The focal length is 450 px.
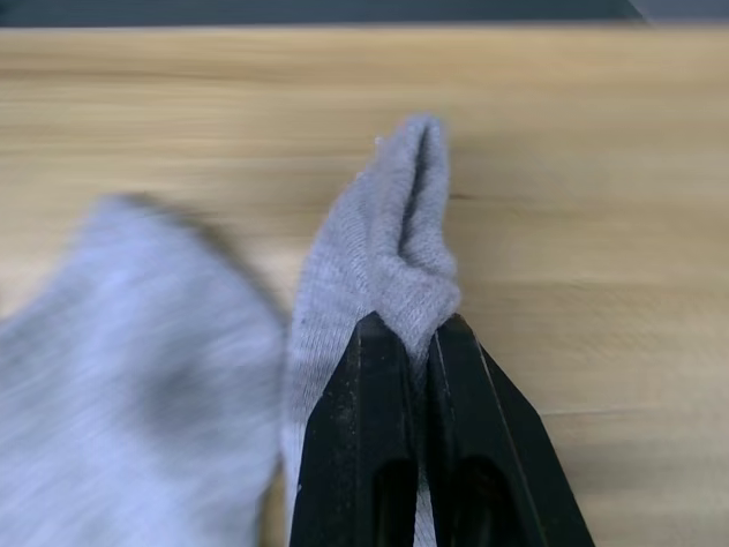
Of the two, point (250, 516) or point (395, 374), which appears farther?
point (250, 516)

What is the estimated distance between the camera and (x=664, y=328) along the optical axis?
0.440 ft

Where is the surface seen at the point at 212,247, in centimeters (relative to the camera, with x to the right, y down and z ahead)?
(-4.4, -0.8, 13.0)

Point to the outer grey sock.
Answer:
[383, 245]

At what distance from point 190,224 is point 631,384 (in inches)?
5.37

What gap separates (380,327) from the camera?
7.9 centimetres

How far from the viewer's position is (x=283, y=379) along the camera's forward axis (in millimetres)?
110

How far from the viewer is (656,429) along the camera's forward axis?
0.126m

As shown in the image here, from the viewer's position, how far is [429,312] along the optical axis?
3.07 inches

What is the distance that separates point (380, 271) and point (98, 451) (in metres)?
0.081

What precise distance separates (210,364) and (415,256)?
58 millimetres

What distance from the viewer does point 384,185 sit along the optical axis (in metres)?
0.100

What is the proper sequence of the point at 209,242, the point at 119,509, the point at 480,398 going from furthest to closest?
the point at 209,242 > the point at 119,509 > the point at 480,398

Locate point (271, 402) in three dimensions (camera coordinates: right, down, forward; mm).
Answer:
(-22, 31, 109)

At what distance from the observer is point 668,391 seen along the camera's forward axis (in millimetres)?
129

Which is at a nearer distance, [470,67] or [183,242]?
[183,242]

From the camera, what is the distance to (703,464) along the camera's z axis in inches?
4.91

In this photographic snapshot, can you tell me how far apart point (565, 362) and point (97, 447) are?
0.124 m
